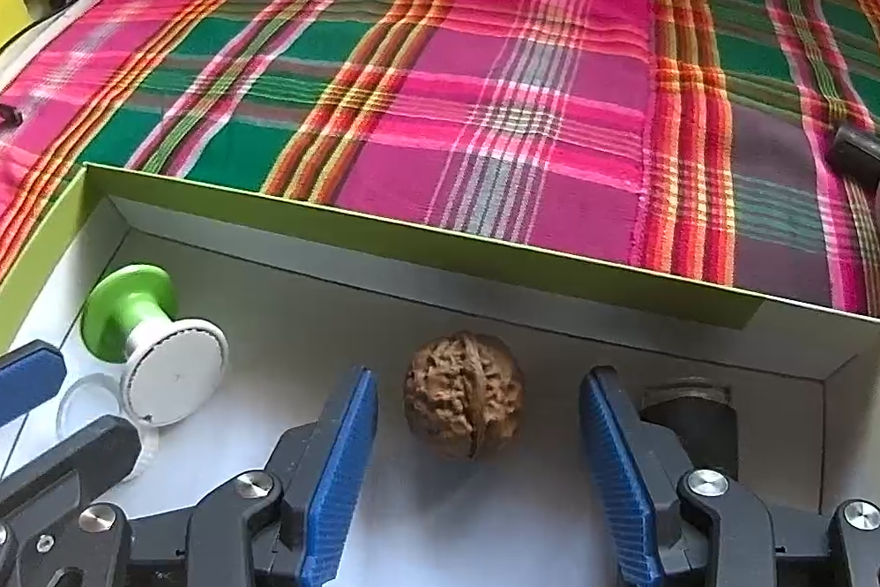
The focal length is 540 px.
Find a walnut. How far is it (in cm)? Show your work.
Position in the image: (463, 394)
Edges: (452, 455), (474, 334)
Size in the image = √((474 - 452)² + (455 - 334)²) = 123 px
Actual size ≈ 2.8 cm
Depth = focal length · actual size / size in the image = 540 · 2.8 / 123 = 12.3 cm
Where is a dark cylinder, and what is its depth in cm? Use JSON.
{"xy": [694, 425], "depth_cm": 10.6}
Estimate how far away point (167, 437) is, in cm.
13.0
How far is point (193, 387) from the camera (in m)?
0.13
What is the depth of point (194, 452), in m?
0.13
